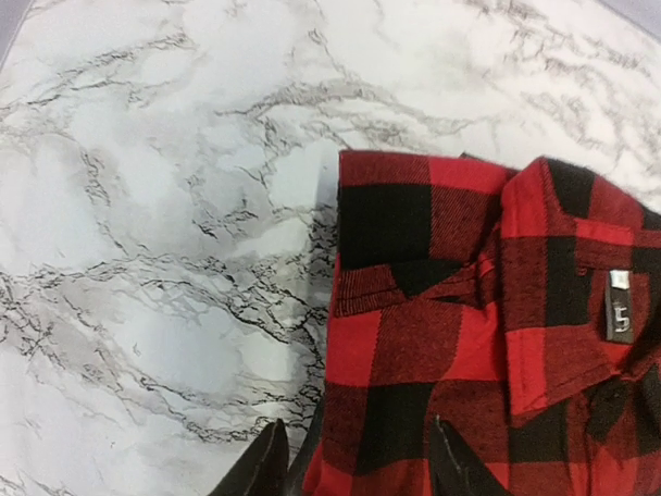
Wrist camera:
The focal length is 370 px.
How far must the arm move sideways so the gripper is aligned with the red-and-black buffalo-check flannel shirt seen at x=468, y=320, in centimetres? Answer in a sentence.
Answer:
The sideways correction needed to align the end effector with the red-and-black buffalo-check flannel shirt is 4.6 centimetres to the right.
how far do I still have to push forward to be even with the small dark neck label seen at x=620, y=309
[centimetres] Answer in a sentence.
Answer:
Measured along the approach axis, the fingertips are short of the small dark neck label seen at x=620, y=309 by 6.2 centimetres.
Compute the distance from the fingertips to the white label seen at x=620, y=276. [centimetres] Answer in a sentence.
Answer:
The white label seen at x=620, y=276 sits 15.3 centimetres from the gripper's fingertips.
Q: lateral offset of the small dark neck label seen at x=620, y=309 from the end effector's fingertips. [centimetres] Answer in a sentence.
Answer:
Laterally, the small dark neck label seen at x=620, y=309 lies away from the gripper tips by 13.3 centimetres to the right.
How much more forward travel do the fingers need to be level with the red-and-black buffalo-check flannel shirt, in centimetres? Answer in a sentence.
Answer:
Measured along the approach axis, the fingertips are short of the red-and-black buffalo-check flannel shirt by 5.9 centimetres.
